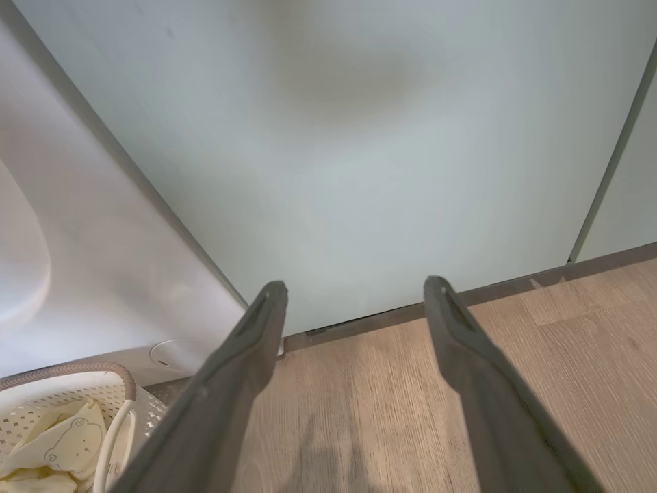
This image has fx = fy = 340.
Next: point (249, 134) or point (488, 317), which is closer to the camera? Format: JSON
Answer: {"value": "point (249, 134)"}
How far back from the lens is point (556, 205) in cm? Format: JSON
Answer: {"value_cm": 34.5}
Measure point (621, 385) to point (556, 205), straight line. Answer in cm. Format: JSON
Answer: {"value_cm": 26.4}
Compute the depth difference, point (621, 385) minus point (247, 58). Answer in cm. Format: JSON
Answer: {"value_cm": 17.5}
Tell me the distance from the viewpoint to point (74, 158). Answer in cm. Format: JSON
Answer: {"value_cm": 25.4}
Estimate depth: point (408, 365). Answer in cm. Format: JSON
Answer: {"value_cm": 48.5}
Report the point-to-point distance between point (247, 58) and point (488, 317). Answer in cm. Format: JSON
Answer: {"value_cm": 47.6}
